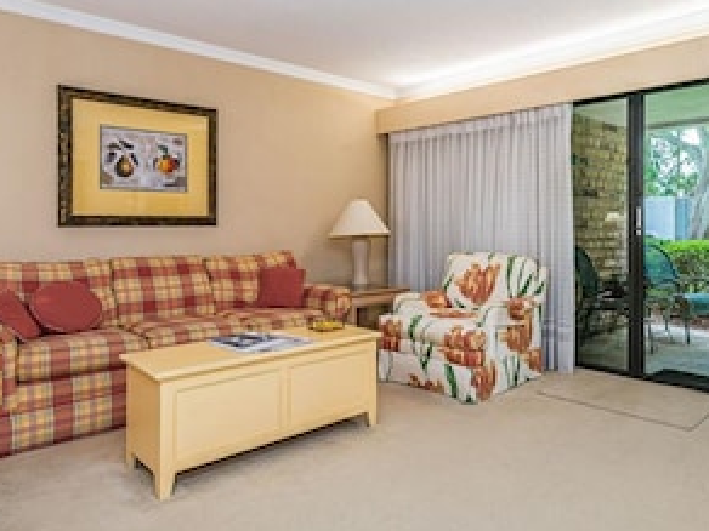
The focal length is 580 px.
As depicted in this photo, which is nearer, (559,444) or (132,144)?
(559,444)

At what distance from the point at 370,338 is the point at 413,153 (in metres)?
2.69

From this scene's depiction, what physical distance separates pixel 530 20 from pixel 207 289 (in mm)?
2969

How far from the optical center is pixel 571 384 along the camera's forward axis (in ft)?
12.9

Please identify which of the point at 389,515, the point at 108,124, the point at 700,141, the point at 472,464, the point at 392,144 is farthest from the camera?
the point at 392,144

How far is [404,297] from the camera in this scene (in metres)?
4.65

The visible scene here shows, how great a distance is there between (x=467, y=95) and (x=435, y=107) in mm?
373

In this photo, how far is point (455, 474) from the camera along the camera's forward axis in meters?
2.64

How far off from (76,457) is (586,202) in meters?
3.56

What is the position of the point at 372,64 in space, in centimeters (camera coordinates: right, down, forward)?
(20, -172, 492)

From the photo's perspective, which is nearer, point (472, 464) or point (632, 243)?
point (472, 464)

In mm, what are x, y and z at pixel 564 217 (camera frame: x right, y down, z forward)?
(1618, -372, 4202)

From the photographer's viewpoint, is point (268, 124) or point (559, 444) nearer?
point (559, 444)

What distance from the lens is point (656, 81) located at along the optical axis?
3.47m

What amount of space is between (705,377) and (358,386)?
2407 mm

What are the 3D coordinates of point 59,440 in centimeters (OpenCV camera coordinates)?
(-146, 89, 336)

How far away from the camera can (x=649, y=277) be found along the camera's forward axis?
3889 mm

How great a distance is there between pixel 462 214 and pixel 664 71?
203 cm

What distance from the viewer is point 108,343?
11.5 ft

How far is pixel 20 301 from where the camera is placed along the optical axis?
3.69m

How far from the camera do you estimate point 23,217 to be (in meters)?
4.07

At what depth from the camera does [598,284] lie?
13.9 ft

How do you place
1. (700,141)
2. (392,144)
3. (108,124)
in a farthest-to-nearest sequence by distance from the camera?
(392,144) > (108,124) > (700,141)
